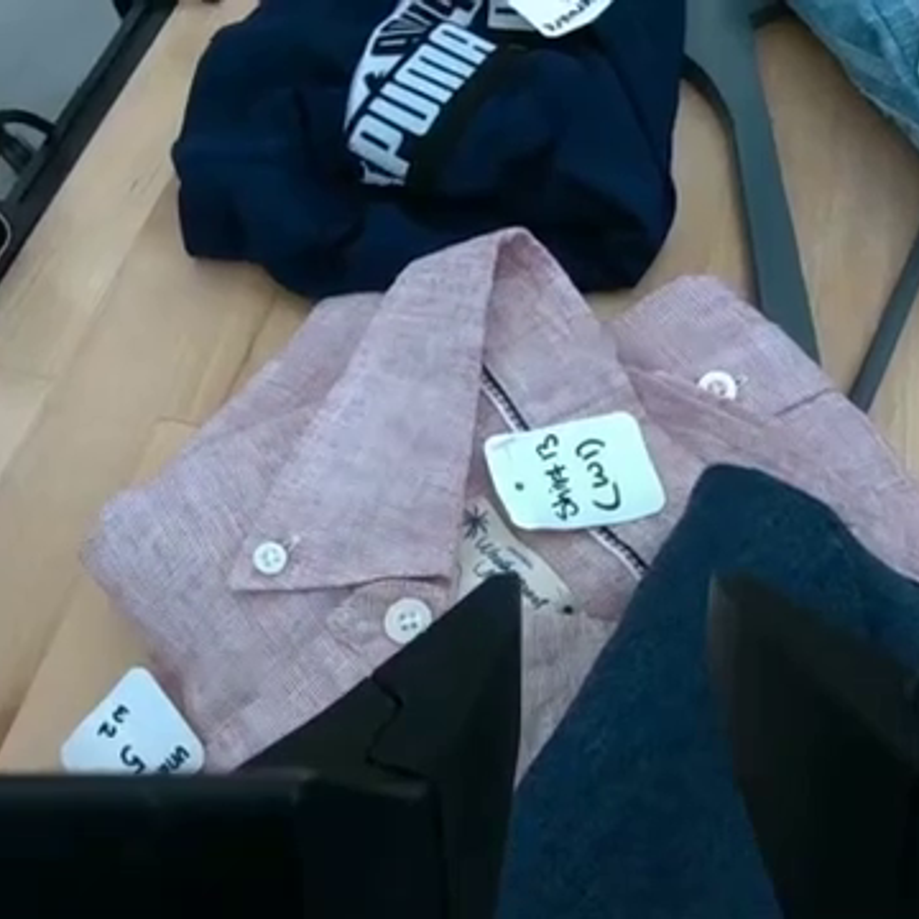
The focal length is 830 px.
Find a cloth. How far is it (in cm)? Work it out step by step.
Location: (532, 139)
Edges: (174, 148), (670, 148)
Size in the image = 670 - 174 = 496 px
Physical size ≈ 20.3 cm
Depth = focal length * physical size / size in the image = 830 * 20.3 / 496 = 34.0 cm
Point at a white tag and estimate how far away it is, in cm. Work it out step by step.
Location: (570, 470)
Edges: (497, 490), (650, 461)
Size in the image = sqrt((650 - 497)^2 + (490 - 461)^2) = 156 px
Physical size ≈ 4.8 cm
Depth = focal length * physical size / size in the image = 830 * 4.8 / 156 = 25.5 cm
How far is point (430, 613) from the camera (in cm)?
22.3
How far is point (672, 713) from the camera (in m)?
0.188
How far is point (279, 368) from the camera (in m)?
0.290
